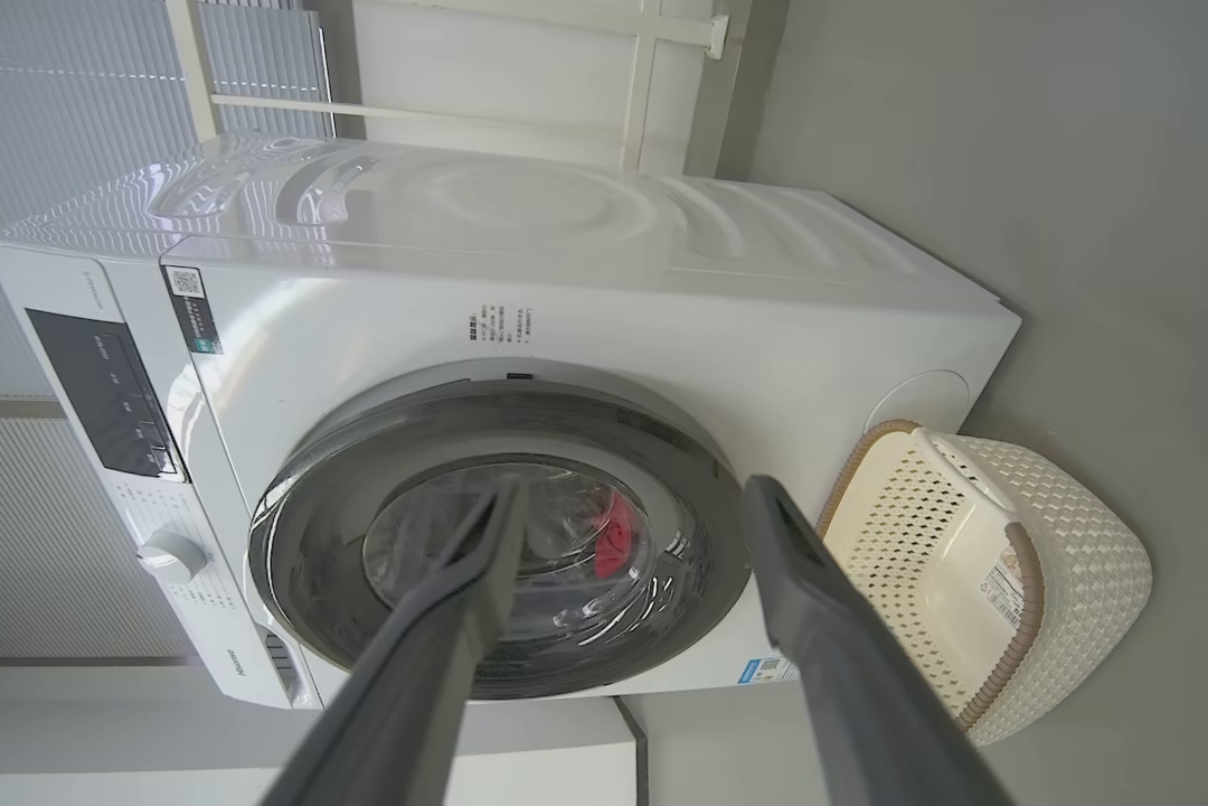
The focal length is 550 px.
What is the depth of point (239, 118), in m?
1.234
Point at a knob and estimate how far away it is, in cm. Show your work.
Pixel: (170, 553)
Endpoints: (150, 537), (194, 577)
Apparent size = √((194 - 150)² + (577 - 537)²) = 59 px
True size ≈ 5.4 cm
Distance = focal length × true size / apparent size = 550 × 5.4 / 59 = 50.3 cm
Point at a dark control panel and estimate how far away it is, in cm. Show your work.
Pixel: (104, 392)
Endpoints: (75, 316), (151, 477)
Apparent size = √((151 - 75)² + (477 - 316)²) = 178 px
True size ≈ 14.5 cm
Distance = focal length × true size / apparent size = 550 × 14.5 / 178 = 44.8 cm
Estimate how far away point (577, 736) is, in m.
1.992
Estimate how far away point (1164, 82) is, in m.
0.386
